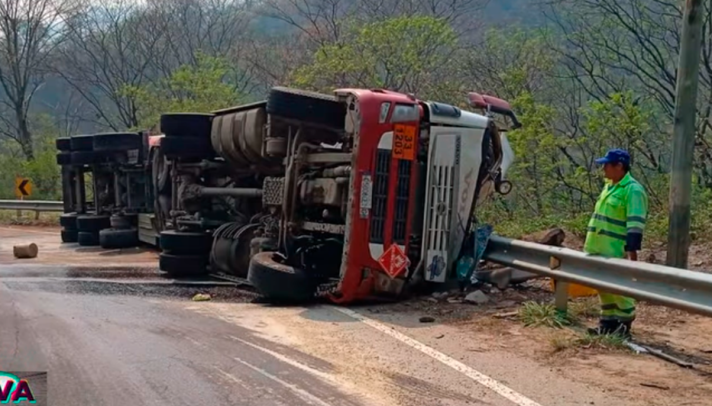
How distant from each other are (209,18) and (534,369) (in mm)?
37826

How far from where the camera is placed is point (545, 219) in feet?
40.4

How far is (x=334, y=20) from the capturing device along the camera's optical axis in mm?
27156

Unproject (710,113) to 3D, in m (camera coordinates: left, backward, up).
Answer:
(-6.49, -14.66, 1.65)

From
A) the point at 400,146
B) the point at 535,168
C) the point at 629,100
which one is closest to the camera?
the point at 400,146

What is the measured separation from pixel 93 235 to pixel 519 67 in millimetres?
9901

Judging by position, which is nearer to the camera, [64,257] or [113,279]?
[113,279]

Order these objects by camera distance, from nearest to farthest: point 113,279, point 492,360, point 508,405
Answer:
point 508,405 → point 492,360 → point 113,279

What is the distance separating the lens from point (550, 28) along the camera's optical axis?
18.9 m

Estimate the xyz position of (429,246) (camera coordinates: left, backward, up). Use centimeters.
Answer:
(-72, -784, -43)

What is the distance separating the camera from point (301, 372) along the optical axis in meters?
5.18

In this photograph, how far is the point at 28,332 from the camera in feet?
21.1

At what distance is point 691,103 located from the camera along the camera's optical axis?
278 inches

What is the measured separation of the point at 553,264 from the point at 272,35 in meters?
35.0

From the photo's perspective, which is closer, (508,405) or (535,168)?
(508,405)

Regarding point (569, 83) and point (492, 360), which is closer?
point (492, 360)

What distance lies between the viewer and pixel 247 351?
18.9 ft

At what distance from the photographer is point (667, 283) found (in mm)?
5641

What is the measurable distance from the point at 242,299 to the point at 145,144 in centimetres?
723

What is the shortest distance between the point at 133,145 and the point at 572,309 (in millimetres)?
10374

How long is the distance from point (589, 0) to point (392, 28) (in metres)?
6.09

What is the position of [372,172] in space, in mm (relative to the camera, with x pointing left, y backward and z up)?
(-161, -7586, 290)

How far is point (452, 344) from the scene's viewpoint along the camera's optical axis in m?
6.05
